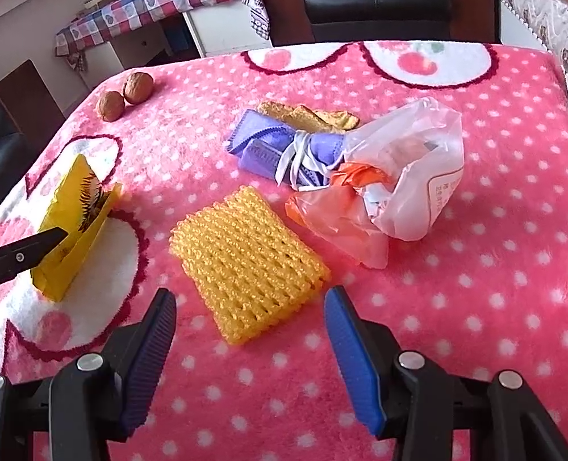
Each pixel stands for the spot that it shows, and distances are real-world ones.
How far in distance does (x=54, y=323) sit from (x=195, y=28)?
1607 millimetres

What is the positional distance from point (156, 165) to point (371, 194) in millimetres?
179

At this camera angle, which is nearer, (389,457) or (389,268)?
(389,457)

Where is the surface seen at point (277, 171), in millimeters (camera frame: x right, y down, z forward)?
(-3, -33, 192)

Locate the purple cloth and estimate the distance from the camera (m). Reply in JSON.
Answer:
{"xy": [272, 149], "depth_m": 0.185}

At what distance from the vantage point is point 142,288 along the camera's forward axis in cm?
18.1

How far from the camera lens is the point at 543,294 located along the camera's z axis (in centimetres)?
12.2

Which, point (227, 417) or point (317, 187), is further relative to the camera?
point (317, 187)

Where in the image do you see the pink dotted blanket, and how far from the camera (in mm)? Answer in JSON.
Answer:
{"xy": [511, 333], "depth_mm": 118}

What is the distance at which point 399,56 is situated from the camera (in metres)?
0.26

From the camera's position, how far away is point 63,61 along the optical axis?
5.232ft

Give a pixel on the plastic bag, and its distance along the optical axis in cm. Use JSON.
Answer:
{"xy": [403, 174], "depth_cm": 12.4}

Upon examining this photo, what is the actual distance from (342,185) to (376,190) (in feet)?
0.05

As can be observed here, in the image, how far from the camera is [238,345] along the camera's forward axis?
0.486ft

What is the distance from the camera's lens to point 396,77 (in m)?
0.25

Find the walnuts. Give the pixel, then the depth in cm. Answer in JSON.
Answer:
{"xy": [140, 86], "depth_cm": 33.1}

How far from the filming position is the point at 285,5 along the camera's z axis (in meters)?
1.15

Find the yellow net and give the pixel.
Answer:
(250, 259)

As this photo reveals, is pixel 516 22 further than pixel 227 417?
Yes

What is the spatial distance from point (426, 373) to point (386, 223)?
7.1cm

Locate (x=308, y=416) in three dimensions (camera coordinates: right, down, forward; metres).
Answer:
(0.011, 0.072, 0.121)

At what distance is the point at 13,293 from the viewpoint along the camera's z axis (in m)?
0.20
